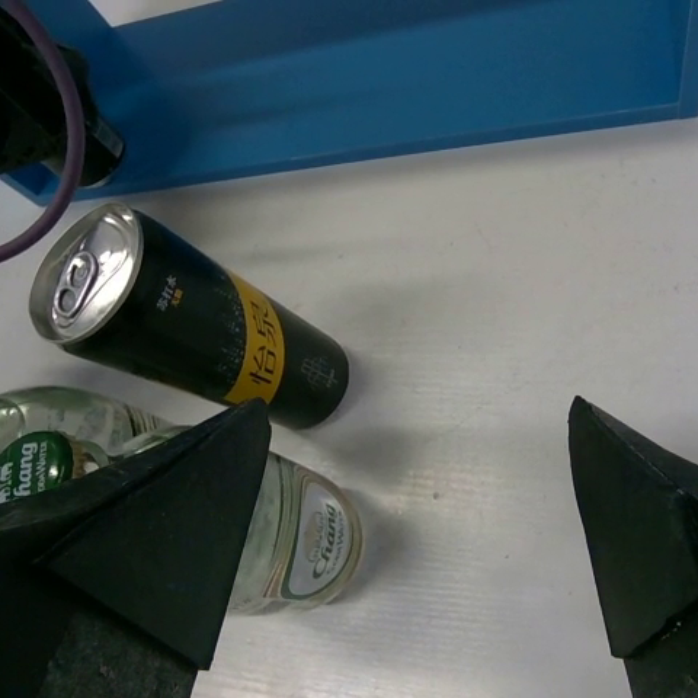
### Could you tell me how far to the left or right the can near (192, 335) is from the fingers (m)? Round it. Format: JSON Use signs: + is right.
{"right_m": -0.09}

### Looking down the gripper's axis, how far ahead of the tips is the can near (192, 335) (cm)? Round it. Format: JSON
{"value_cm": 6}

